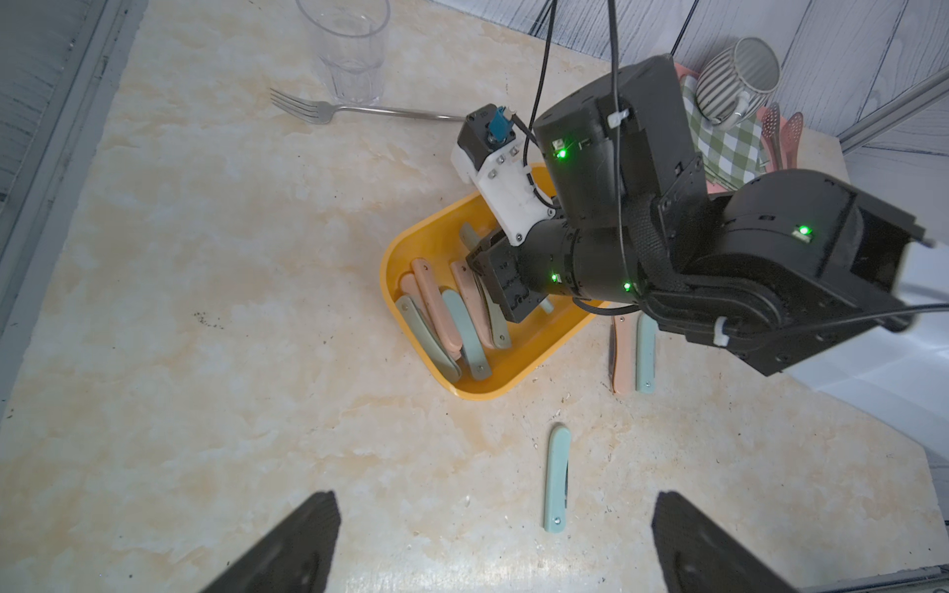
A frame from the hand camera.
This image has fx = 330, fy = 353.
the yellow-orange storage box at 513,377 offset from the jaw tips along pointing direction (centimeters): 17.2
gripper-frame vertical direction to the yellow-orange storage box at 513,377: down
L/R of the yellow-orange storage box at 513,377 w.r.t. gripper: right
